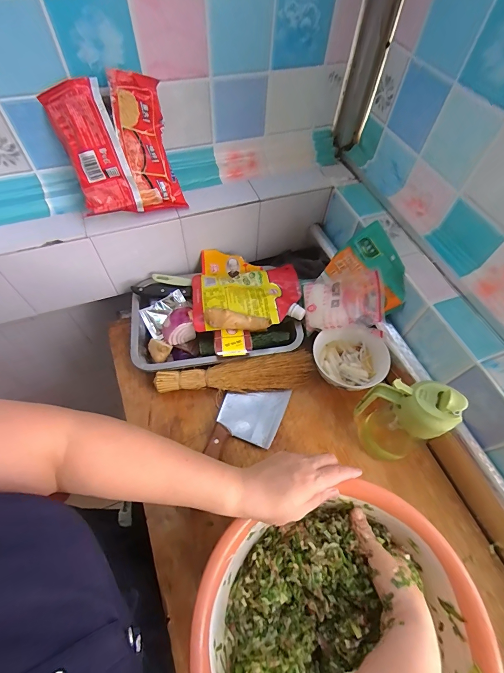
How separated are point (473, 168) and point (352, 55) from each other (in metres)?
0.293

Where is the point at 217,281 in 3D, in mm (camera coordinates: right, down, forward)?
(-65, -104, 603)

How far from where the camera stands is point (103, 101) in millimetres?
461

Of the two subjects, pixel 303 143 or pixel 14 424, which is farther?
pixel 303 143

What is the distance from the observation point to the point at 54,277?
557 mm

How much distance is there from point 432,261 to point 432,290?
0.220 feet

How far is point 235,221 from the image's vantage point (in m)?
0.599

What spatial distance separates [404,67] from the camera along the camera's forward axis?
0.502 meters

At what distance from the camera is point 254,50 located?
1.579 ft

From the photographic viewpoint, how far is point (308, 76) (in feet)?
1.787

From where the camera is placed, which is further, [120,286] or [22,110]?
[120,286]

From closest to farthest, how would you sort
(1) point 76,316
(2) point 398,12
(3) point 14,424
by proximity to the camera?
(3) point 14,424
(2) point 398,12
(1) point 76,316

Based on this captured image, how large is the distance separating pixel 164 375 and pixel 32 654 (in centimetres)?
36.8

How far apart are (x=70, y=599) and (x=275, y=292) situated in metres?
0.486

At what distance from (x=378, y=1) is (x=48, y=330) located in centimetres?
87.9

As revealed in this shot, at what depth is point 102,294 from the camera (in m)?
0.626

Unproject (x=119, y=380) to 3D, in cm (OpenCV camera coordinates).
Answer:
(-23.2, 7.7, 55.8)

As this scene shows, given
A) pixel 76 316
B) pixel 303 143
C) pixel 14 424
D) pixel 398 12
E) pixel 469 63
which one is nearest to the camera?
pixel 14 424

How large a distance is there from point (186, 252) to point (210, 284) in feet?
0.260

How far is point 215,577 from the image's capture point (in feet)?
1.124

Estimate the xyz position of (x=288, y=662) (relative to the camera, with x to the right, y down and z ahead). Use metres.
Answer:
(0.038, 0.337, 0.330)

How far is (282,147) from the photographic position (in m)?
0.619

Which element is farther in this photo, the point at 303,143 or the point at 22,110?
the point at 303,143
